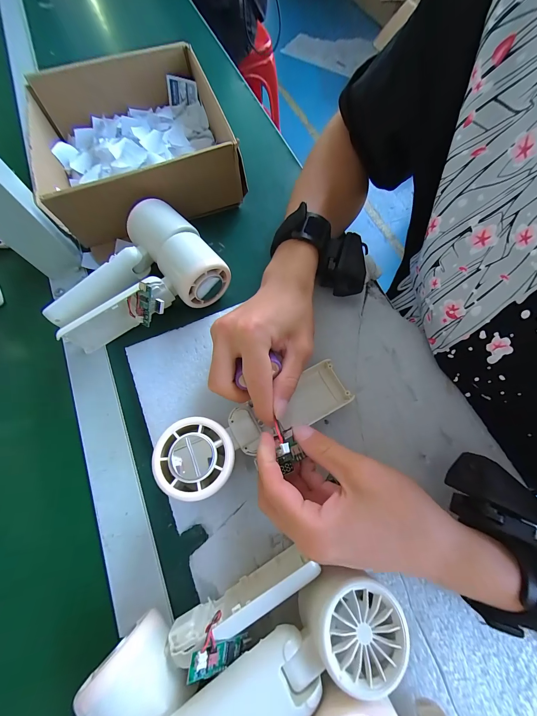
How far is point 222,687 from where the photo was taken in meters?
0.158

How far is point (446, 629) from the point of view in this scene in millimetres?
201

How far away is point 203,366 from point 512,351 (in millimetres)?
259

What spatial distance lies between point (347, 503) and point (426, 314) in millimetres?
187

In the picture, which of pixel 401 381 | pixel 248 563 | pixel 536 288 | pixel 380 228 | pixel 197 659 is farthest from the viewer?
pixel 380 228

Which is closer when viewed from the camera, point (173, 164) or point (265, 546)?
point (265, 546)

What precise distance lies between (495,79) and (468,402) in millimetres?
234

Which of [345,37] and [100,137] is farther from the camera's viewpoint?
[345,37]

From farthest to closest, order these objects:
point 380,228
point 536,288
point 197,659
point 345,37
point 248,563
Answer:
point 345,37 > point 380,228 > point 248,563 > point 536,288 > point 197,659

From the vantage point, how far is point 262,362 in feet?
0.632

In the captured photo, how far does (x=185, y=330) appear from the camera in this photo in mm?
284

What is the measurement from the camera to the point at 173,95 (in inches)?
14.85

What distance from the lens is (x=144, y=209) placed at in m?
0.276

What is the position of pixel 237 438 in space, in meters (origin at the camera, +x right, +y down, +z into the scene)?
(-0.025, 0.064, 0.220)

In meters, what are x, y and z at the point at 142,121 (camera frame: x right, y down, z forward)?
(-0.167, -0.314, 0.367)

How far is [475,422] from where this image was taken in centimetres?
25.2

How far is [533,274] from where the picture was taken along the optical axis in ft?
0.614

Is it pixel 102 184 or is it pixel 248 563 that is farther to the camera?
pixel 102 184

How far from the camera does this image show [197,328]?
11.16 inches

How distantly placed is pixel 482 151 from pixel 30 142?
1.374 feet

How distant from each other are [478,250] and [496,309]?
0.048 metres

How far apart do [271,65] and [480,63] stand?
1.337 metres

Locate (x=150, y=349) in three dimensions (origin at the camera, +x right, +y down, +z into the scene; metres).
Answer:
(-0.117, -0.009, 0.275)
